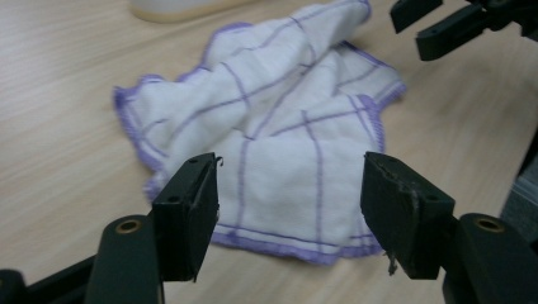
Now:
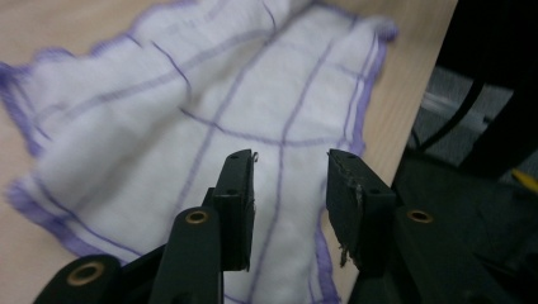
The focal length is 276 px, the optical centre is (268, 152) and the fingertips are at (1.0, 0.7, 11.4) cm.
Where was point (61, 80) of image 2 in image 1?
[160, 99]
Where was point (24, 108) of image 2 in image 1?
[134, 123]
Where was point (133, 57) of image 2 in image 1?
[210, 81]
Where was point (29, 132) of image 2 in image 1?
[139, 143]
